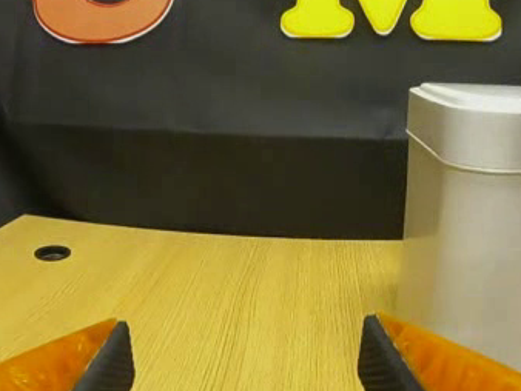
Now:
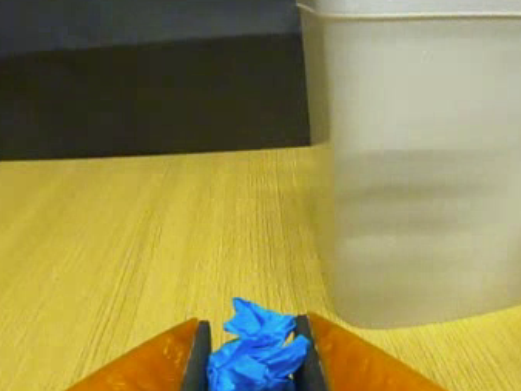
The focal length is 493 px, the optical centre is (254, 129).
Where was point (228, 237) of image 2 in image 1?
[310, 320]
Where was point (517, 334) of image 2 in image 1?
out of view
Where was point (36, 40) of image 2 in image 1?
[143, 117]
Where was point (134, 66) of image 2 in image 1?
[234, 152]
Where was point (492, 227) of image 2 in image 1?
out of view
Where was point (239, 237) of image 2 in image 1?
[320, 321]
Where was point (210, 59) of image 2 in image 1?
[305, 152]
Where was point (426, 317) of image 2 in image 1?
out of view
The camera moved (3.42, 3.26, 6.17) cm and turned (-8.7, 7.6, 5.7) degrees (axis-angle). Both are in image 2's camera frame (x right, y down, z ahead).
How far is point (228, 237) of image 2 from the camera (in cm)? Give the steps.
Match in image 1: (310, 320)
Lens distortion: too large to triangulate
Estimated depth ≈ 43.5 cm
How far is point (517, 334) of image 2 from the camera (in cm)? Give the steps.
Match in image 1: out of view, so can't triangulate
Estimated depth ≈ 27.3 cm
